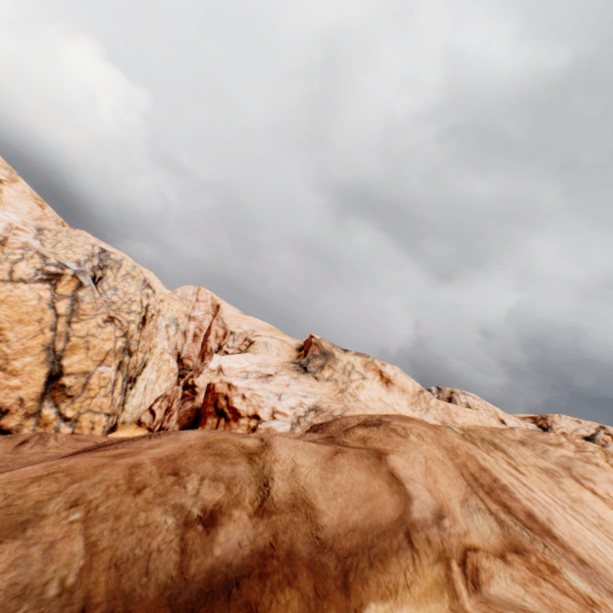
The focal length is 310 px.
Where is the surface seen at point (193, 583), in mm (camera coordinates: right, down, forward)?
(-980, 2408, 2721)

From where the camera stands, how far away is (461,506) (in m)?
4.82

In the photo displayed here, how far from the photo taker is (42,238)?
2544 cm

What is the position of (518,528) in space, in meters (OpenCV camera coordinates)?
(3.25, 3.41, 4.82)

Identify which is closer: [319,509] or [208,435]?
[319,509]

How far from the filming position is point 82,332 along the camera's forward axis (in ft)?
84.1

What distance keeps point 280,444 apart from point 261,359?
109 ft

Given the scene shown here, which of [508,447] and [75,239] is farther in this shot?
[75,239]

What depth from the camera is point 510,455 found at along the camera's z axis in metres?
8.98

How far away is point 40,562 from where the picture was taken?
2.56 metres

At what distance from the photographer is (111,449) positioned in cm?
447

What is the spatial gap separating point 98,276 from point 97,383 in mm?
9563

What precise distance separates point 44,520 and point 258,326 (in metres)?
44.2

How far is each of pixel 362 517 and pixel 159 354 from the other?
40090 millimetres

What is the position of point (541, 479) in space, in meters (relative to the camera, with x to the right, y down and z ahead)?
(5.86, 4.32, 7.82)

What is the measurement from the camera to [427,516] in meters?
3.97

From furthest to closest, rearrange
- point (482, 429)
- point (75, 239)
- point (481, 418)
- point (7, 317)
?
point (481, 418), point (75, 239), point (7, 317), point (482, 429)

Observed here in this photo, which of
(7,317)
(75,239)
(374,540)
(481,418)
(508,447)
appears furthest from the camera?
(481,418)

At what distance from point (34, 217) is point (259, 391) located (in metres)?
25.2

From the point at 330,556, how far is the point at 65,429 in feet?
101

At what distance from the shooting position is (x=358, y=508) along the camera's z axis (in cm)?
363

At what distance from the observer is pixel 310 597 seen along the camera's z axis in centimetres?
280

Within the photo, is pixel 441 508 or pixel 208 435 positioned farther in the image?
pixel 208 435
